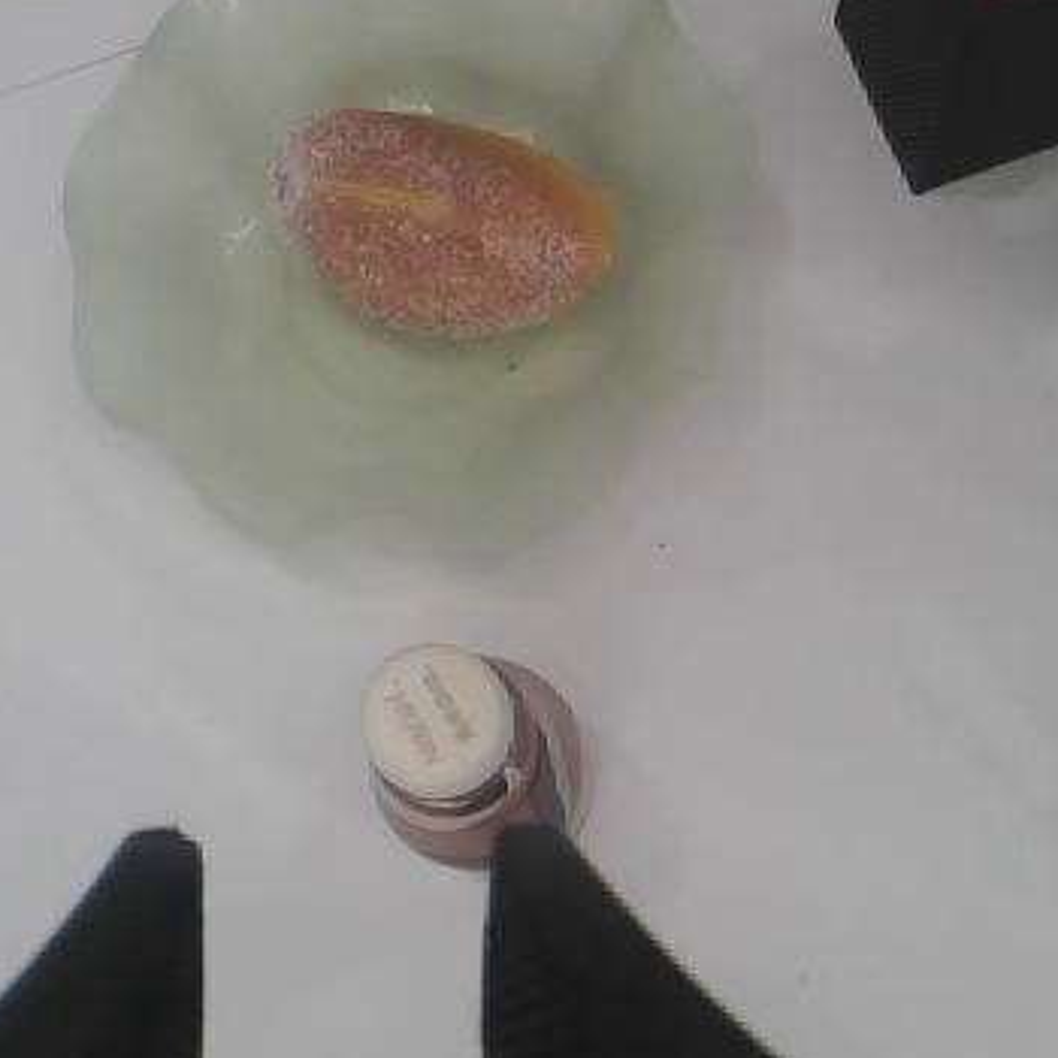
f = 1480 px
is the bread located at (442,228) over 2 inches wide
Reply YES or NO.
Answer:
YES.
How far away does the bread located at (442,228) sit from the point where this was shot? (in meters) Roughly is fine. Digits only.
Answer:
0.45
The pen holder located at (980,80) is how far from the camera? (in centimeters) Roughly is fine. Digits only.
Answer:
42
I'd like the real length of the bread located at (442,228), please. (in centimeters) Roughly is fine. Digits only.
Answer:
11
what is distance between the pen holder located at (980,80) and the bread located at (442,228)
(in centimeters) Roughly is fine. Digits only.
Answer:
16
